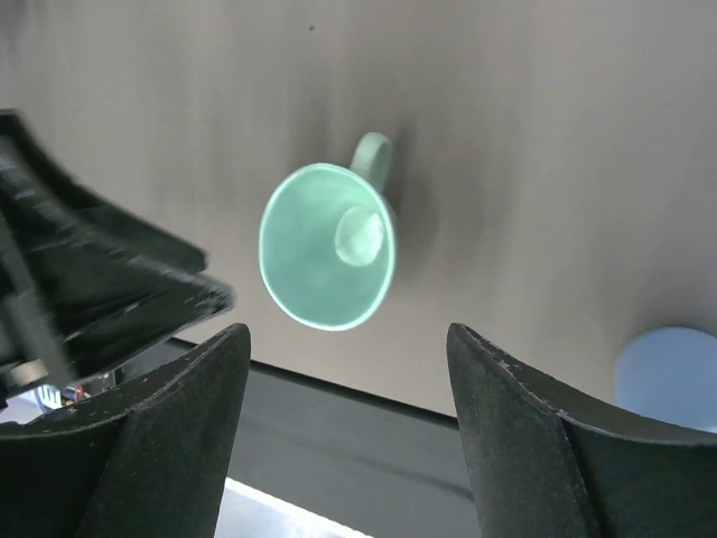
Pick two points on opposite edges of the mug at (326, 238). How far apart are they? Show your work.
True size: about 9.3 cm
Edge pixels: (323, 164), (331, 331)
Size in pixels = sqrt((331 - 323)^2 + (331 - 164)^2) = 167 px
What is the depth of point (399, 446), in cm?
32.4
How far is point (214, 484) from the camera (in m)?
0.110
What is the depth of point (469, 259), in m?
0.277
